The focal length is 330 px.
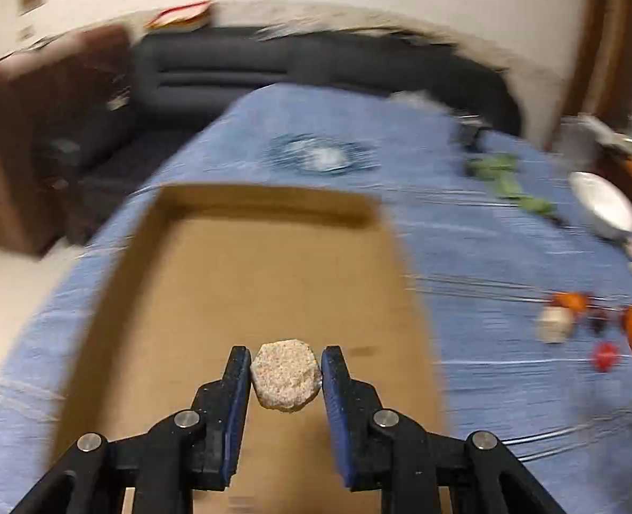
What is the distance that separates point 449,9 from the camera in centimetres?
110.2

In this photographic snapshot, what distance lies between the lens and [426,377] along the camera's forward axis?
7.03 inches

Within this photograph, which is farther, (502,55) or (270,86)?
(502,55)

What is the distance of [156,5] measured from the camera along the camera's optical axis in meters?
1.18

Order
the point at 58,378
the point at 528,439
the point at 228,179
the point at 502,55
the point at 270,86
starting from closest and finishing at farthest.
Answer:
the point at 58,378 < the point at 528,439 < the point at 228,179 < the point at 270,86 < the point at 502,55

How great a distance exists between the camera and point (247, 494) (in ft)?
0.45

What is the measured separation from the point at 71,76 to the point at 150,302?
1440mm

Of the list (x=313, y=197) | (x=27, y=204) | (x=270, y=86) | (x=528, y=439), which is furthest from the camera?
(x=27, y=204)

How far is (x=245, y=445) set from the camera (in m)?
0.16

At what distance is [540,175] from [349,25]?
1.18 m

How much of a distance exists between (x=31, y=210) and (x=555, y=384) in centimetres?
167.0

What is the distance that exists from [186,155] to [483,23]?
1.56 m

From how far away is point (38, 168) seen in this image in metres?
0.97

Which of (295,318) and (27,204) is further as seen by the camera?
(27,204)

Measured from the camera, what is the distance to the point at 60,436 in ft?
0.36

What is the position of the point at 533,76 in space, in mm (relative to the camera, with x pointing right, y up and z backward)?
(1126, 915, -1205)

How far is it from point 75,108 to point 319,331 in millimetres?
1529

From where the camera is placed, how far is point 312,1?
1.18 m

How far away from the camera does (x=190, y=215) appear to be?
291 mm

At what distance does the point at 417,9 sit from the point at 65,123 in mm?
1639

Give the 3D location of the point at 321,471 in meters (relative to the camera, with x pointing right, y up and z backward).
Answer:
(0.006, -0.117, -0.152)

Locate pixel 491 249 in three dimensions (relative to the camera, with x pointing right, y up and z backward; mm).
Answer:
(194, 10, -324)

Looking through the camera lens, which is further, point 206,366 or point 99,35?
point 99,35
